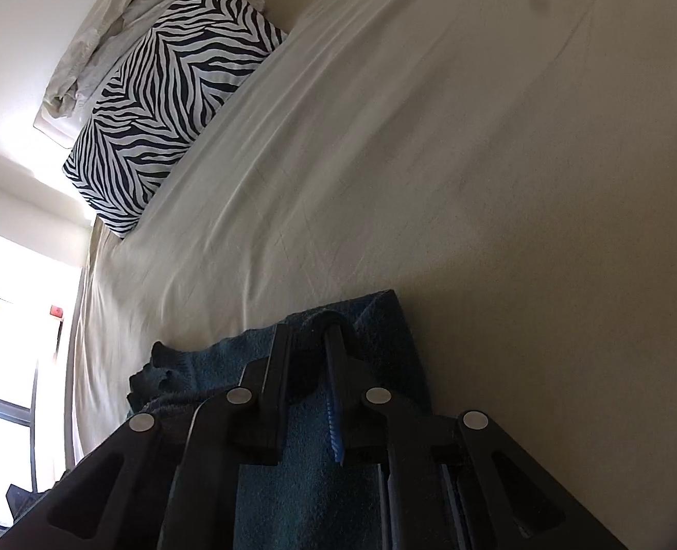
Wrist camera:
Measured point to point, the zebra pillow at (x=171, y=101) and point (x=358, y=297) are 52.8 cm apart.
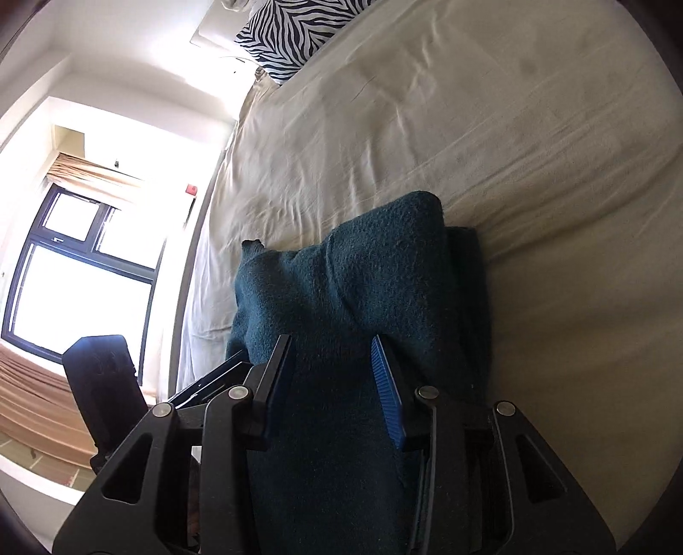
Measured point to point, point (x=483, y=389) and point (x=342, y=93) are 38.0 cm apart.
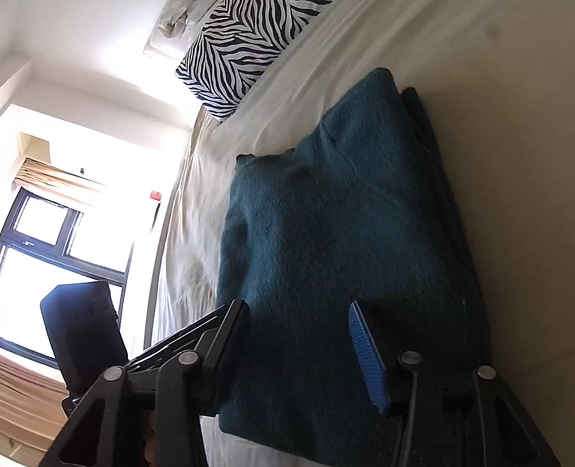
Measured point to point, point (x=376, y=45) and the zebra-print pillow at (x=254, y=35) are 51.1 cm apart.
